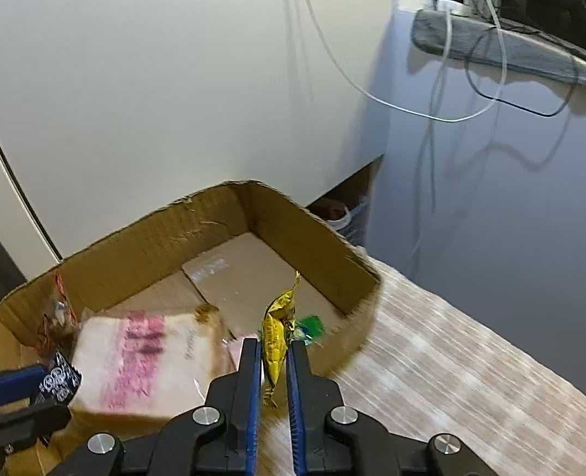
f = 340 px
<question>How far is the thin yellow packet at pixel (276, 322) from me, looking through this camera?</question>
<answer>119mm</answer>
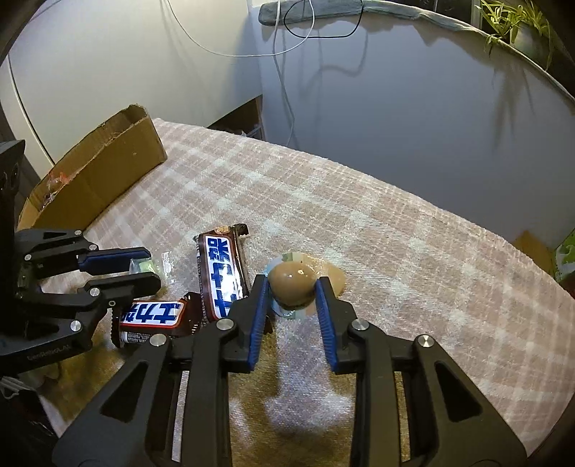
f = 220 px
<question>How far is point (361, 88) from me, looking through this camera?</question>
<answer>464mm</answer>
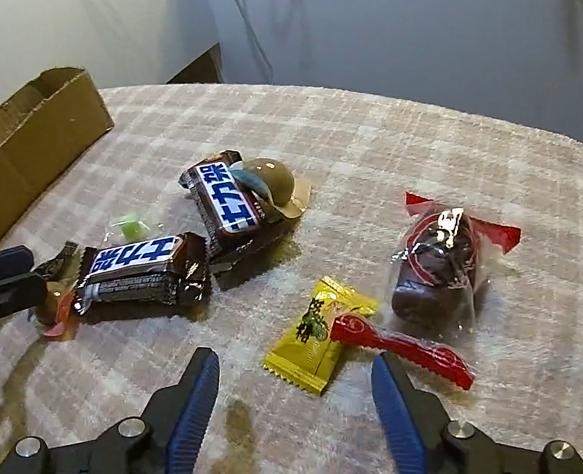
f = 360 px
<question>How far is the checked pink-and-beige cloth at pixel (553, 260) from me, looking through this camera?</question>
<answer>142mm</answer>
